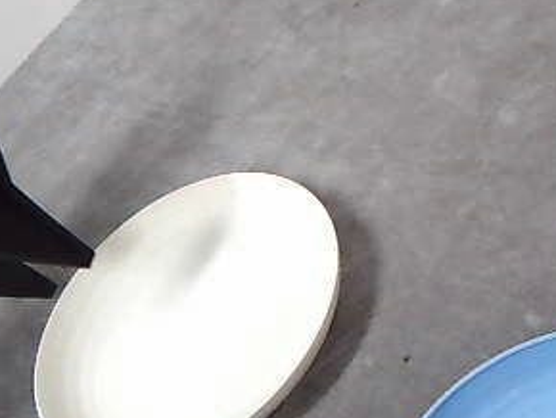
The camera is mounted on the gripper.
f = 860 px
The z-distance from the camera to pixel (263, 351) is 472 mm.
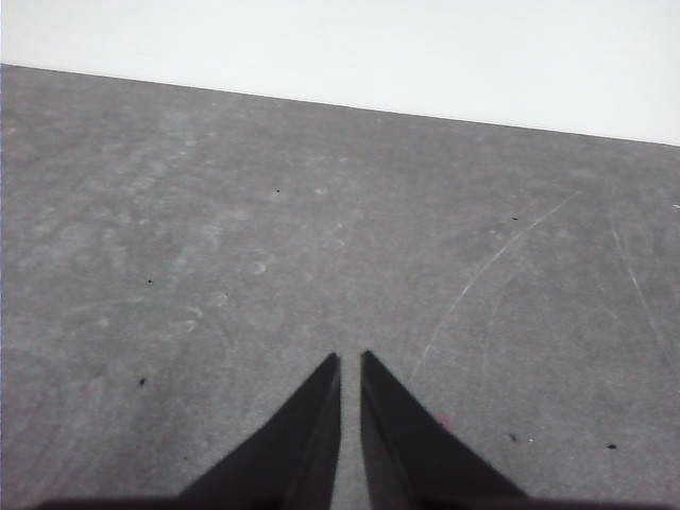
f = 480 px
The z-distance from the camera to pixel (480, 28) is 617 mm.
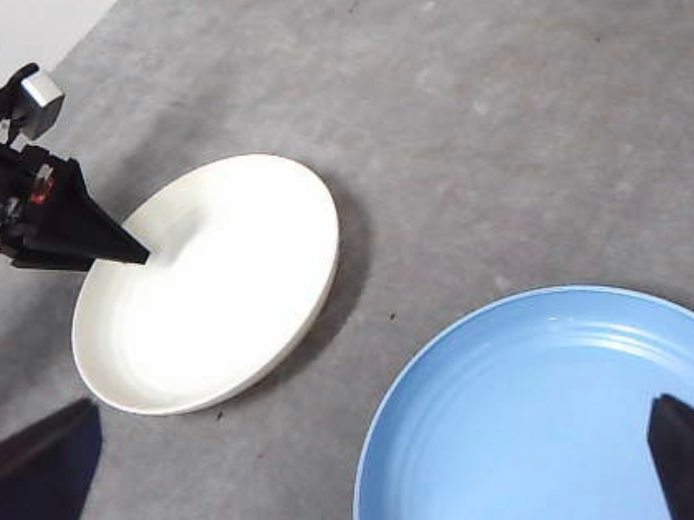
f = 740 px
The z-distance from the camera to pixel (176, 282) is 538 mm.
